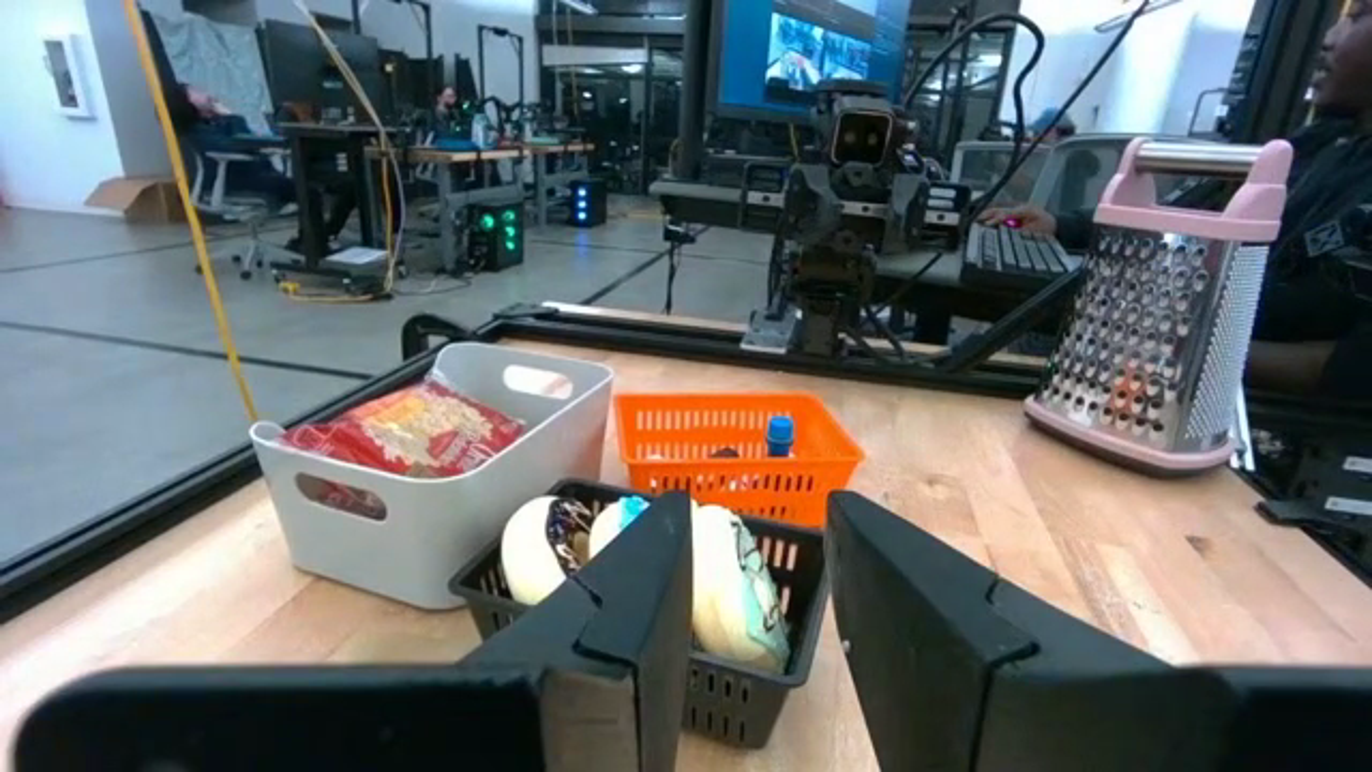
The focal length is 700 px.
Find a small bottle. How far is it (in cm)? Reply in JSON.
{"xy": [779, 427], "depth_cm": 45.1}
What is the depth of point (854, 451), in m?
0.44
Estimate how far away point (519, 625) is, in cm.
6.6
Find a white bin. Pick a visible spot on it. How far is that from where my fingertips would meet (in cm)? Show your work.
Where the fingertips would meet: at (755, 514), depth ≈ 11.0 cm
White bin: at (393, 556), depth ≈ 35.1 cm
Forward = object depth - fingertip depth = 35.1 - 11.0 = 24.1 cm
Right of the fingertips ≈ -16.1 cm
Down from the fingertips ≈ 6.4 cm
Total distance = √(forward² + right² + down²) = √(24.1² + (-16.1)² + 6.4²) = 29.7 cm
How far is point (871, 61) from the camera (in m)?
1.32
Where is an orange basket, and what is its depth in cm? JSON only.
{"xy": [678, 427], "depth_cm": 51.8}
